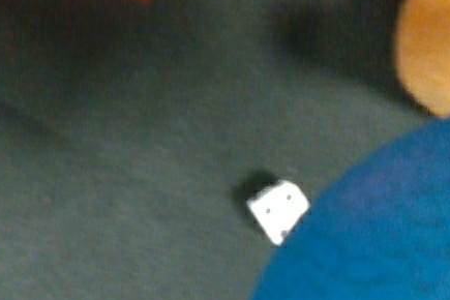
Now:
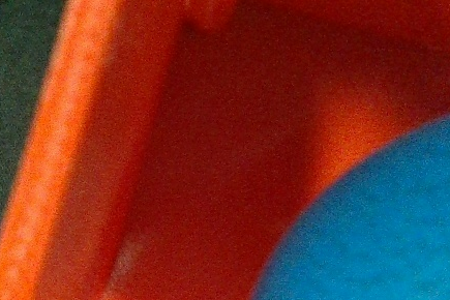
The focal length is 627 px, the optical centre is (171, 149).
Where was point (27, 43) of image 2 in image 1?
out of view
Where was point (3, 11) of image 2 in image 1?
out of view
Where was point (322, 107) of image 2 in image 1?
out of view
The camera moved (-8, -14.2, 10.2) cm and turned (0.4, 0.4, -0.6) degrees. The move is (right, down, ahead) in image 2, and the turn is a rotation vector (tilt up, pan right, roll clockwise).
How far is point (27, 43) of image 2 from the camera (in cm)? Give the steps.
In image 1: out of view, so can't triangulate
Depth ≈ 12.4 cm
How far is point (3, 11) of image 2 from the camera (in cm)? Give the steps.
In image 1: out of view, so can't triangulate
Depth ≈ 12.4 cm
